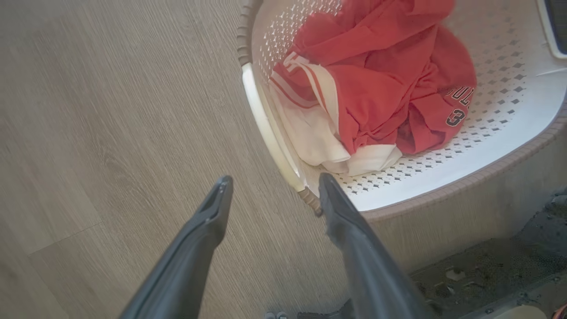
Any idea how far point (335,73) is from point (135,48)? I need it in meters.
The distance is about 0.299 m.
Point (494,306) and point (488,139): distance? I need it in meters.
About 0.213 m.
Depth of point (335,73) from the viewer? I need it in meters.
The depth is 0.246 m.
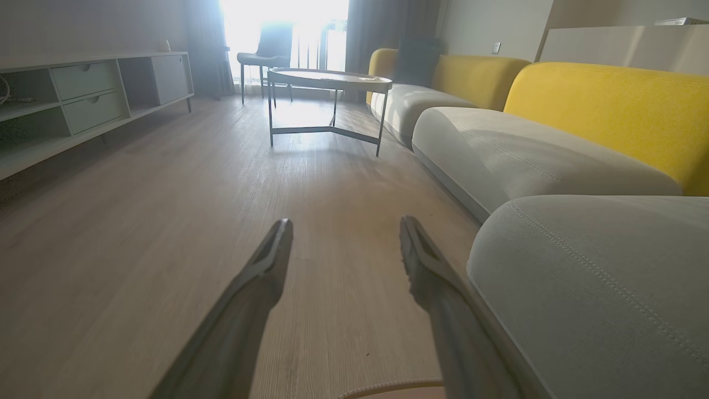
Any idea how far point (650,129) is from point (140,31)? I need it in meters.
The distance is about 3.540 m.
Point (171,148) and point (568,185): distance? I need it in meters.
About 1.964 m.
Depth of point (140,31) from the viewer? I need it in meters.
The depth is 2.340 m.
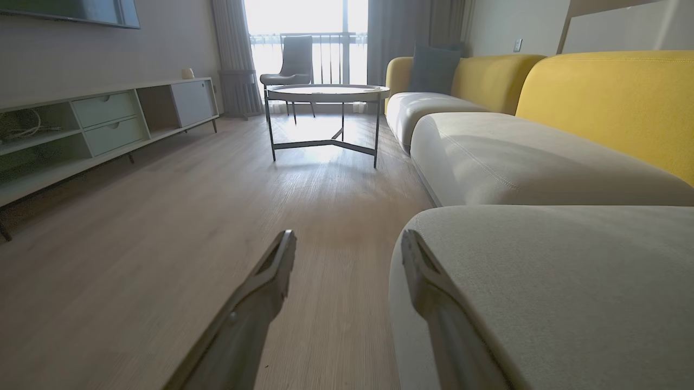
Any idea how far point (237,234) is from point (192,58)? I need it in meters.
The distance is about 2.835 m.
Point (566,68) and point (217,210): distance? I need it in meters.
About 1.755 m.
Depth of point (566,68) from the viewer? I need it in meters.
The depth is 1.214 m.
